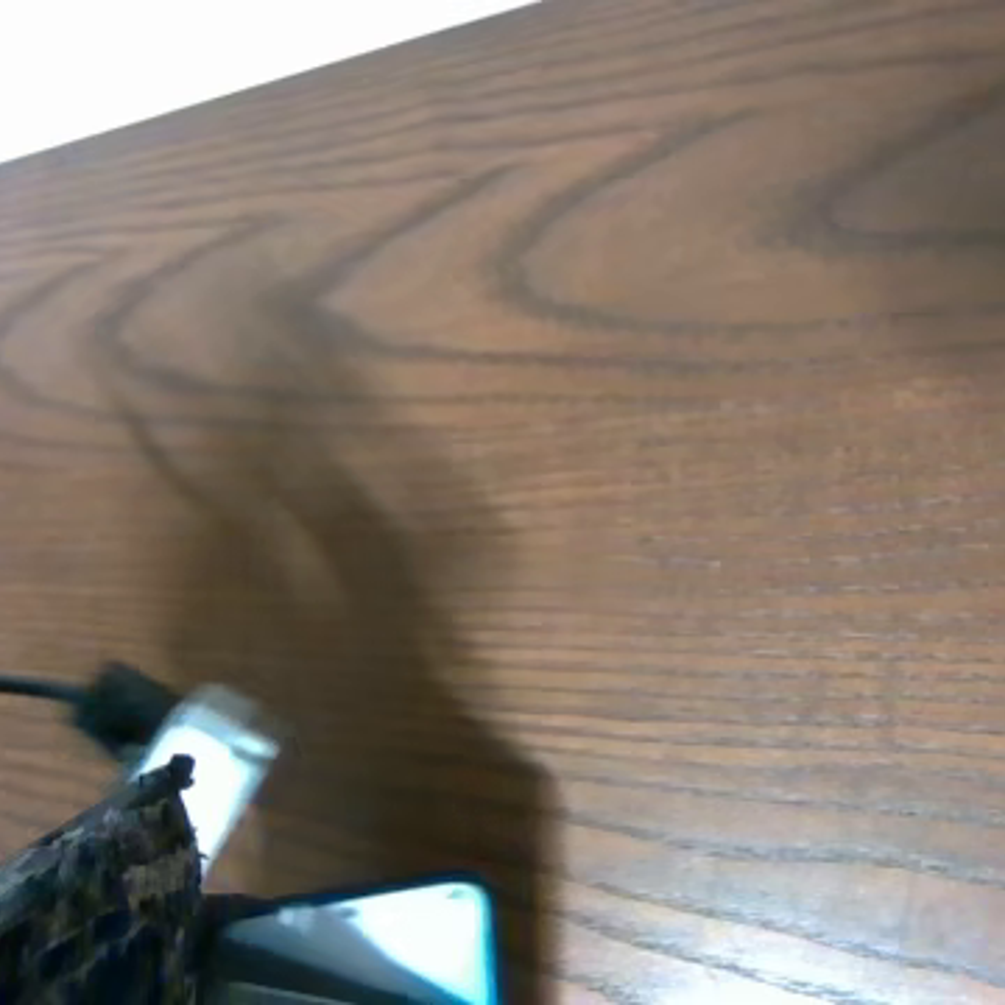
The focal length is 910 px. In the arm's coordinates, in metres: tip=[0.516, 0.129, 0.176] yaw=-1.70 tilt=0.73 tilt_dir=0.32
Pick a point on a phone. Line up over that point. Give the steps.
Phone: pixel (386, 944)
Going straight down, the gripper lands at: (855, 747)
Error right in the picture ≈ -0.133 m
Error up in the picture ≈ -0.059 m
Picture right, in the arm's axes = (cos(yaw), sin(yaw)) = (cos(-1.70), sin(-1.70)) = (-0.129, -0.992)
Picture up, in the arm's axes = (-sin(yaw), cos(yaw)) = (0.992, -0.129)
Move = error right * picture right + error up * picture up = -0.133 * (-0.129, -0.992) + (-0.059) * (0.992, -0.129) = (-0.041, 0.140) m
New position = tip + move = (0.516, 0.129) + (-0.041, 0.140) = (0.475, 0.269) m
Distance to move = sqrt((-0.041)^2 + 0.140^2) = 0.146 m
Already lined up (within 0.02 m)? 0.146 >= 0.02, so no
